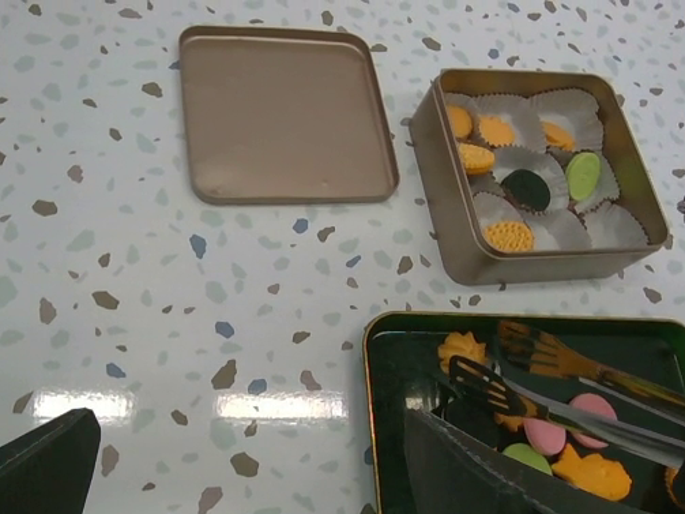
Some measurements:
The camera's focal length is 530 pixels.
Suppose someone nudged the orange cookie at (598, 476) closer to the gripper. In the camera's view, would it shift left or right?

left

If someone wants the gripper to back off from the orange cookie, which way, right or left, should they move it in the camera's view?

left

